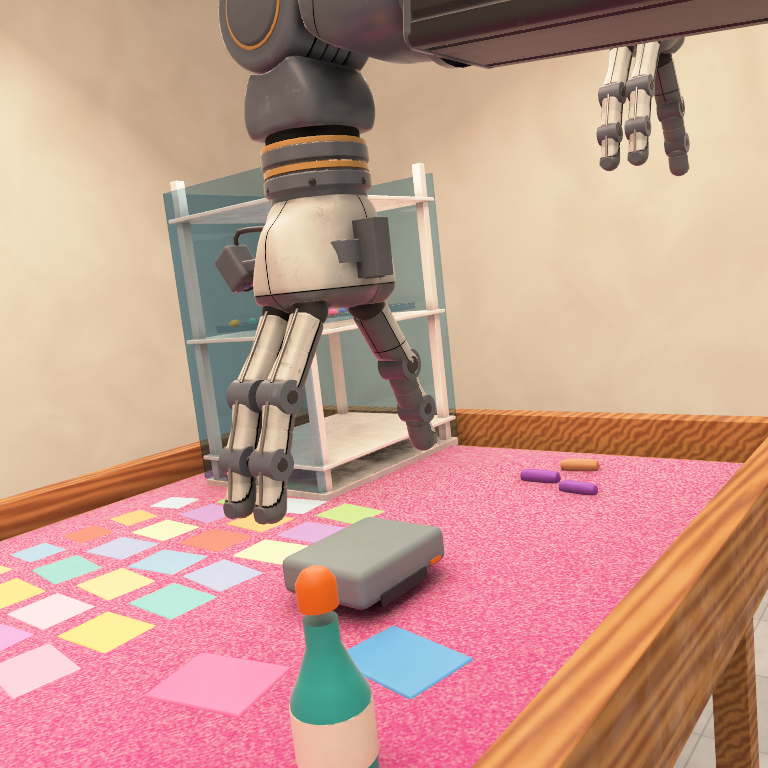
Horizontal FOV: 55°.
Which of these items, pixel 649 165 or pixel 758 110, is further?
pixel 649 165

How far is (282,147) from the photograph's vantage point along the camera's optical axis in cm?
38.0

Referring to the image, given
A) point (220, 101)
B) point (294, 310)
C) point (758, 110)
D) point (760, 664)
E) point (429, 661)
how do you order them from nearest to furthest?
point (294, 310) < point (429, 661) < point (760, 664) < point (758, 110) < point (220, 101)

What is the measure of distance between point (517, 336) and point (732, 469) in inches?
73.95

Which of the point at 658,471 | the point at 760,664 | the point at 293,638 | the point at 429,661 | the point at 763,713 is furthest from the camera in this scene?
the point at 760,664

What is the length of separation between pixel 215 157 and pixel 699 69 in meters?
2.131

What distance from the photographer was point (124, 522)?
1317 mm

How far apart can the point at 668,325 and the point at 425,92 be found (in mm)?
1426

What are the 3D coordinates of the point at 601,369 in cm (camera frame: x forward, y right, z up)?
(287.6, 85.6, 5.7)

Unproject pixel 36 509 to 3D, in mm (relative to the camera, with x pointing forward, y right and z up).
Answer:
(1363, -648, -234)

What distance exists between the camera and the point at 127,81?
3126mm

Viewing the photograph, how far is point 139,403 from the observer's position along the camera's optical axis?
3.172m

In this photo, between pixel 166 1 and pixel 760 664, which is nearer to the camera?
pixel 760 664

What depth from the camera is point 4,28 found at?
8.942 ft

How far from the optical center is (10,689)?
0.762 m

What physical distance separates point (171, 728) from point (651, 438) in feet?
3.498

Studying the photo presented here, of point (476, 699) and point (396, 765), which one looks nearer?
point (396, 765)

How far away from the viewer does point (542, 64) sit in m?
2.804

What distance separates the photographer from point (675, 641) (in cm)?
66.1

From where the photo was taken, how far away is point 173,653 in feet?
2.633

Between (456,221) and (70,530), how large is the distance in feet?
7.429

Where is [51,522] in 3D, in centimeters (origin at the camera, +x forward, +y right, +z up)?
(138.5, -63.0, -26.2)

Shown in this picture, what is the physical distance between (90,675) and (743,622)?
0.891 m
